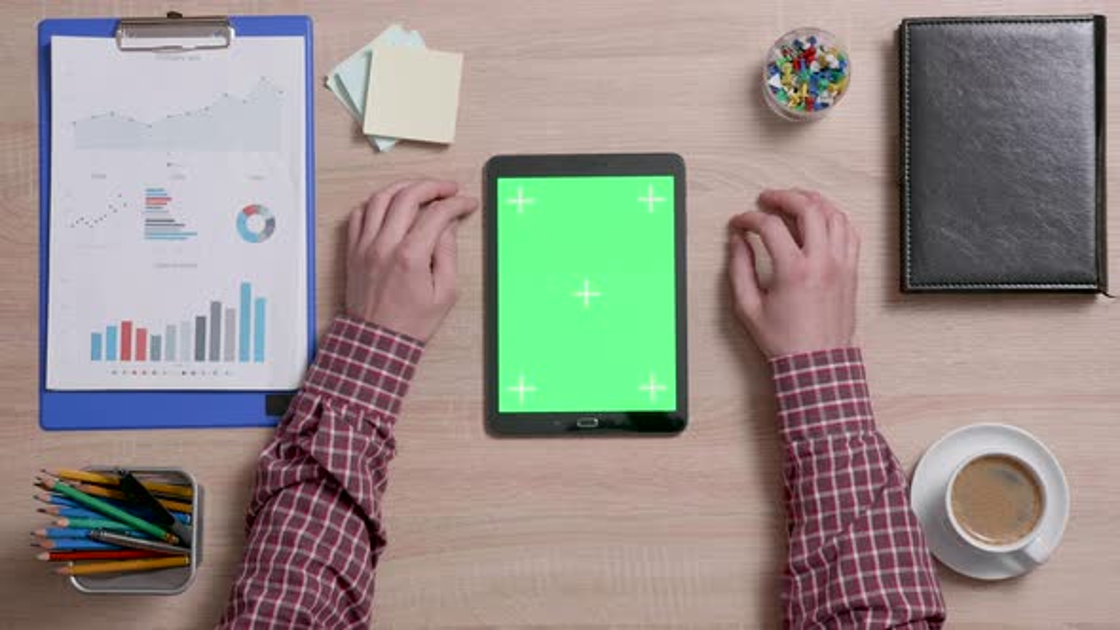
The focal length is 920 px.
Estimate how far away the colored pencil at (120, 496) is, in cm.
89.4
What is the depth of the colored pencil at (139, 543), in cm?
87.3
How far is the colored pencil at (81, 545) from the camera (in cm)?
87.5
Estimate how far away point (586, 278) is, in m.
0.957
